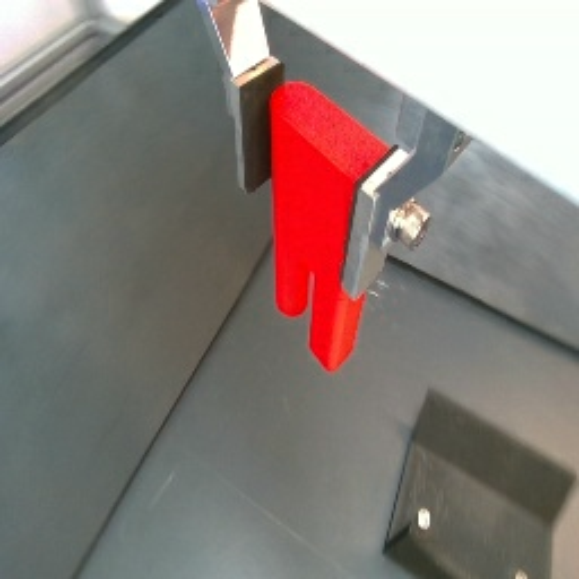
Depth reading at the spot at pixel (116, 202) (mm)? Roughly is fine.
Answer:
312 mm
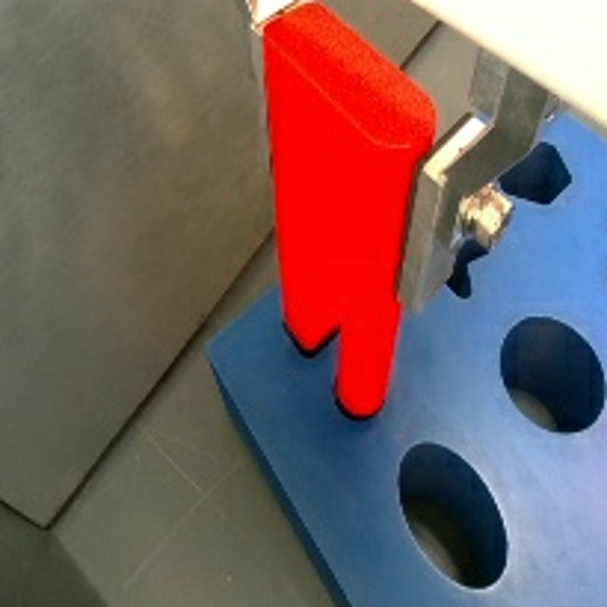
Depth reading at the spot at pixel (223, 247) (mm)? Roughly is fine.
Answer:
284 mm
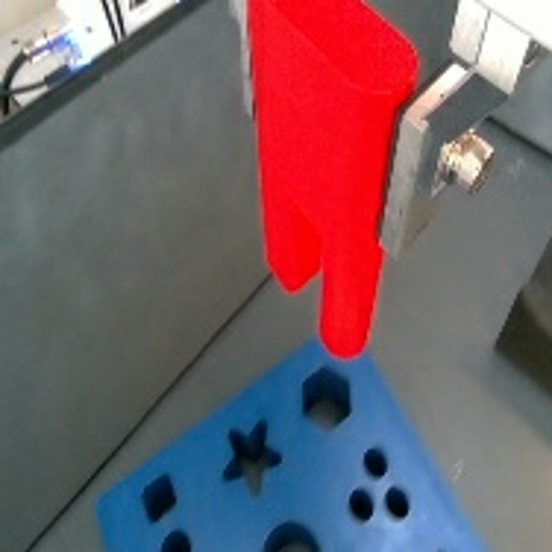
Depth reading at the spot at pixel (286, 512) (mm)? Roughly is fine.
Answer:
341 mm
